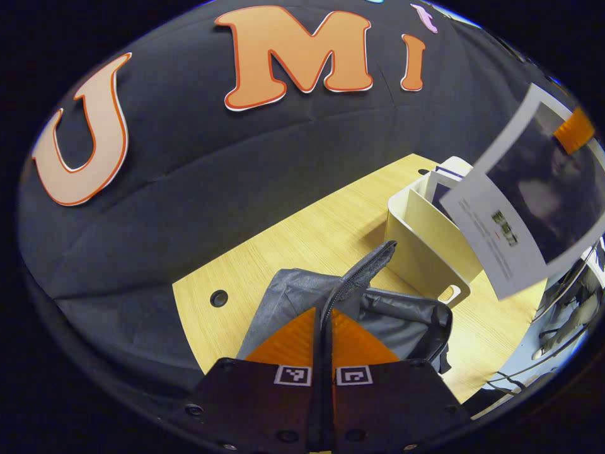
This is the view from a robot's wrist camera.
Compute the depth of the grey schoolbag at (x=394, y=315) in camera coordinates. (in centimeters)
The grey schoolbag at (x=394, y=315) sits about 33.2 cm away.
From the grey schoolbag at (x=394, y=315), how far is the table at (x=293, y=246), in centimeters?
Straight line: 33.8 cm.
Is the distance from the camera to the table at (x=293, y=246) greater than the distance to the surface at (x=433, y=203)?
yes
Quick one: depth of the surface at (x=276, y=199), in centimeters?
55.3 cm.
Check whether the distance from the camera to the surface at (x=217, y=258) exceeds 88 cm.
no
